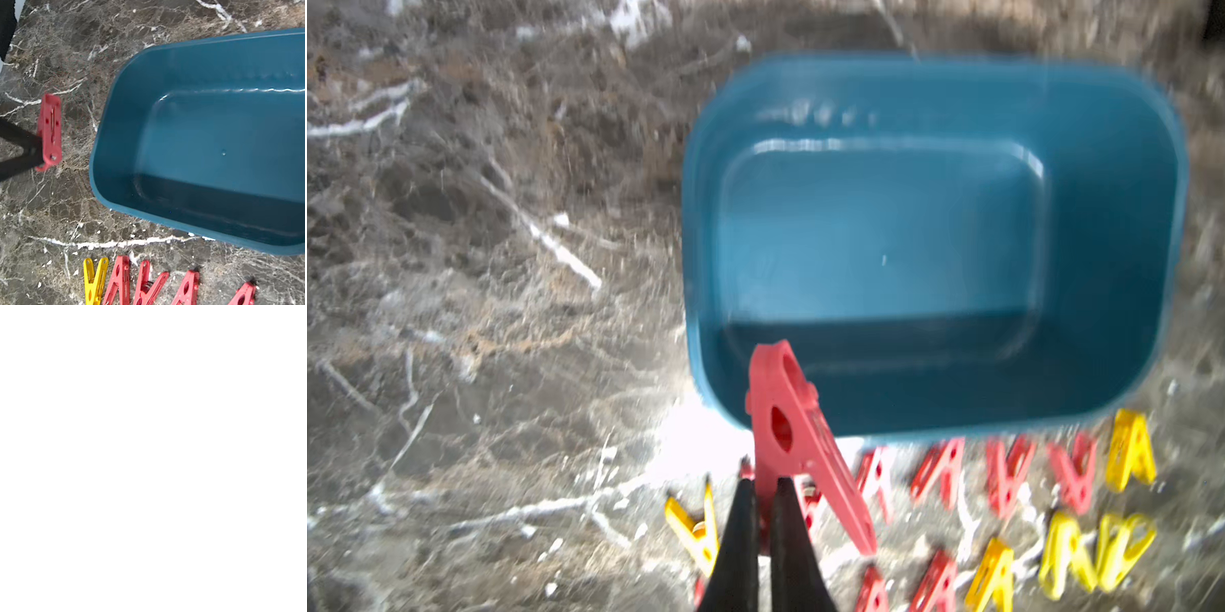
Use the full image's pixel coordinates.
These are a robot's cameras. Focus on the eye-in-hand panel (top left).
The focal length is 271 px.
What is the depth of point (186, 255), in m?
0.283
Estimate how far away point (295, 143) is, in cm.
25.6
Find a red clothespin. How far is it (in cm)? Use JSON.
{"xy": [49, 130], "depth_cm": 20.6}
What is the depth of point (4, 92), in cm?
55.4
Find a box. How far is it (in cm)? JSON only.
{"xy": [232, 141], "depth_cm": 28.7}
